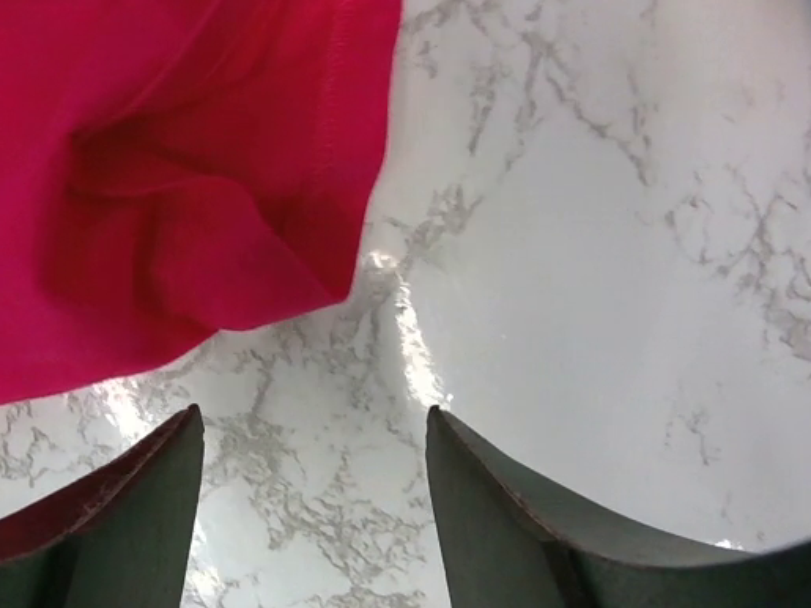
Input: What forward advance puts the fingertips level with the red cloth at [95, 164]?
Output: 48 millimeters
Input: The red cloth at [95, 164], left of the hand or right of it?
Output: Left
